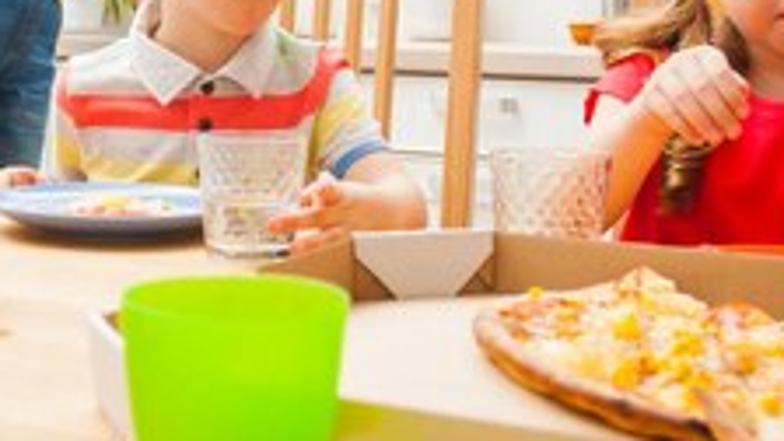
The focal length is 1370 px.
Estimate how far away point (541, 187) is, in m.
1.22
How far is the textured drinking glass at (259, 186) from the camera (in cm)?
117.4
